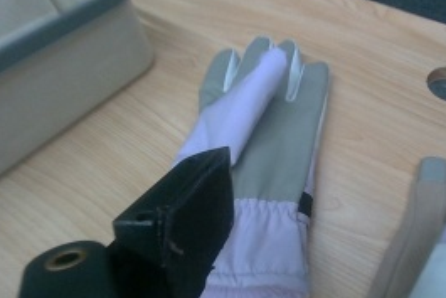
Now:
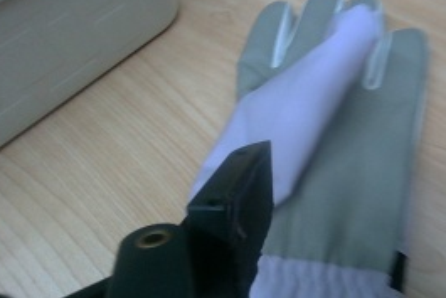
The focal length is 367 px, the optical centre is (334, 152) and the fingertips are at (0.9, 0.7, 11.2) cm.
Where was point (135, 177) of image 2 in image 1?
[128, 171]
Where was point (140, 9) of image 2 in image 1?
[127, 59]
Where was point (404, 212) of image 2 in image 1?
[309, 172]
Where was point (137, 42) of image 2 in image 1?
[123, 83]
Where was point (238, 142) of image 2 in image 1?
[200, 137]
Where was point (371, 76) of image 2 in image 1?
[290, 93]
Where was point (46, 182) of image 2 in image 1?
[61, 179]
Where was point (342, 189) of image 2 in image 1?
[269, 160]
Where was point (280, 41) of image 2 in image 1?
[228, 74]
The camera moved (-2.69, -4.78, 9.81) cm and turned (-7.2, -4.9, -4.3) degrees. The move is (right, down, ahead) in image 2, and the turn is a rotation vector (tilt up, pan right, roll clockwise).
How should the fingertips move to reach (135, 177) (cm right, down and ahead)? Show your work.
In image 1: (128, 171)
Lens distortion: small
Corrected for the turn = (128, 171) rotated by (7.2, 4.9, 4.3) degrees = (168, 111)
Parallax in y = 111 − 177 = -66 px
Pixels from centre = 111 − 152 = -41 px
Depth = (focal length × move down − pixels from centre × move ahead) ÷ parallax = (367 × (-4.78) − (-41) × 9.81) ÷ (-66) = (-1754.26 − (-402.21)) ÷ (-66) = -1352.05 ÷ (-66) = 20.5 cm
Right of the camera = (x − centre x) × depth ÷ focal length = (135 − 334) × 20.5 ÷ 367 = -11.1 cm
Down from the camera = (y − centre y) × depth ÷ focal length = (177 − 152) × 20.5 ÷ 367 = 1.4 cm
From the fingertips = (right, down, depth) − fingertips = (-11.1, 1.4, 20.5) − (0.9, 0.7, 11.2) = (-12.0, 0.7, 9.3) cm
Between the fingers? no
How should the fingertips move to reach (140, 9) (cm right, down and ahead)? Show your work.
In image 1: (127, 59)
Lens distortion: small
Corrected for the turn = (127, 59) rotated by (7.2, 4.9, 4.3) degrees = (168, -1)
Parallax in x = 168 − 140 = 28 px
Pixels from centre = 168 − 334 = -166 px
Depth = (focal length × move right − pixels from centre × move ahead) ÷ parallax = (367 × (-2.69) − (-166) × 9.81) ÷ 28 = (-987.23 − (-1628.46)) ÷ 28 = 641.23 ÷ 28 = 22.9 cm
Right of the camera ≈ -12.2 cm
Down from the camera ≈ -9.1 cm
From the fingertips = (right, down, depth) − fingertips = (-12.2, -9.1, 22.9) − (0.9, 0.7, 11.2) = (-13.1, -9.8, 11.7) cm
Between the fingers? no
